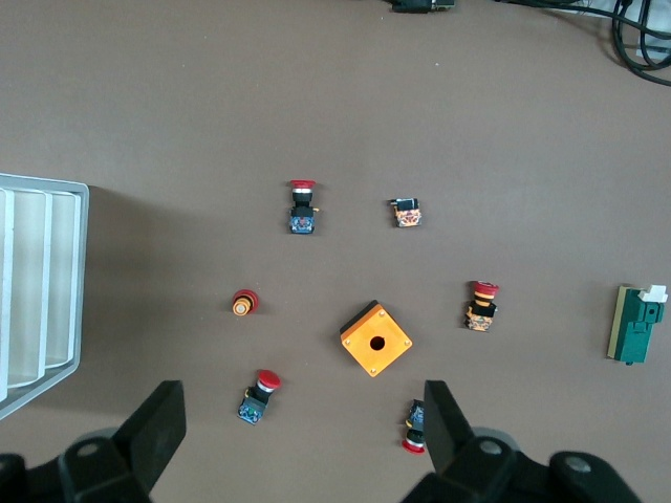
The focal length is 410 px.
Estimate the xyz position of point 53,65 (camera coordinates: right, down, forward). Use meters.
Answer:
(-0.404, -0.271, 0.572)

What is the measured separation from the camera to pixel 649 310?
622mm

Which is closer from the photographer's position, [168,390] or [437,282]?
[168,390]

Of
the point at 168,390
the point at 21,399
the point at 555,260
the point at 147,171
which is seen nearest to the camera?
the point at 168,390

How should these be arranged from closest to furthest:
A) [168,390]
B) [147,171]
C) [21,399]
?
[168,390] < [21,399] < [147,171]

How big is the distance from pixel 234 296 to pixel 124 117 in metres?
0.306

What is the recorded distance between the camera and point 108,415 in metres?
0.636

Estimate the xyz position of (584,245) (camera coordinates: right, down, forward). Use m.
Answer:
(0.397, -0.017, 0.651)

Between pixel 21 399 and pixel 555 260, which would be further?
pixel 555 260

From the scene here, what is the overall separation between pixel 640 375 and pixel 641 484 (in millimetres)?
199

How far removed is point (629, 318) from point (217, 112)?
2.334 ft

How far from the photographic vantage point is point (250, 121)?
1.959ft

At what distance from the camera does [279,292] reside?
63.0 centimetres

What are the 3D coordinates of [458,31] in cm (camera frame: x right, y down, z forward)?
(17.9, -33.3, 59.9)

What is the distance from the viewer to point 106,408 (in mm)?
635

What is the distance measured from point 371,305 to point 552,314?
0.980 ft

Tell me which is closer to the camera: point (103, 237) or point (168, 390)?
point (168, 390)

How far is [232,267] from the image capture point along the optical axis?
0.621 metres

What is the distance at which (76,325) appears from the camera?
1.983ft

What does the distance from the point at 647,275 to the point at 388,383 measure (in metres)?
0.462

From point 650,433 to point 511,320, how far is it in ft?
1.085

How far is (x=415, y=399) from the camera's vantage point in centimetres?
66.4

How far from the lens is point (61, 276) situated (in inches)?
22.31
